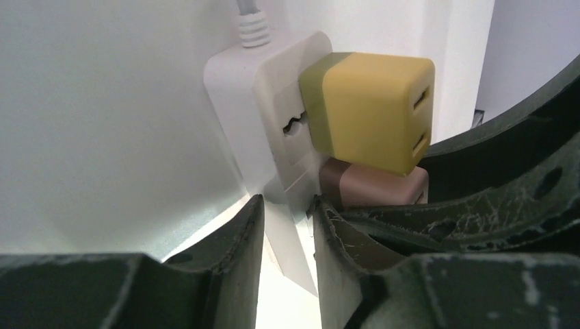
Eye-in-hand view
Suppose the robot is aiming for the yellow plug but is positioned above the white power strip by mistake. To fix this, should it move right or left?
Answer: Right.
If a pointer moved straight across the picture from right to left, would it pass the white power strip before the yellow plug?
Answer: No.
